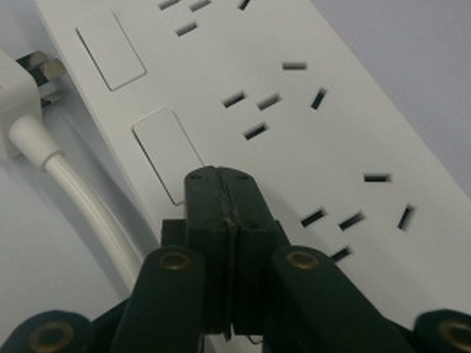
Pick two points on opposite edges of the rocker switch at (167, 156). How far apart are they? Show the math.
Real size ≈ 1.4 cm
Edge pixels: (152, 165), (191, 144)
Apparent size = √((191 - 152)² + (165 - 144)²) = 44 px
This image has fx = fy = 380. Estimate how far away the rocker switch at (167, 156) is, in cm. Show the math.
Depth = focal length · real size / apparent size = 380 · 1.4 / 44 = 12.1 cm
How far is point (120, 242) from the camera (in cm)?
11.7
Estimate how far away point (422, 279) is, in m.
0.10
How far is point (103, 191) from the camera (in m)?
0.14
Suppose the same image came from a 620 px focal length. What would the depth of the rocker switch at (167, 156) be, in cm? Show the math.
Depth = focal length · real size / apparent size = 620 · 1.4 / 44 = 19.7 cm
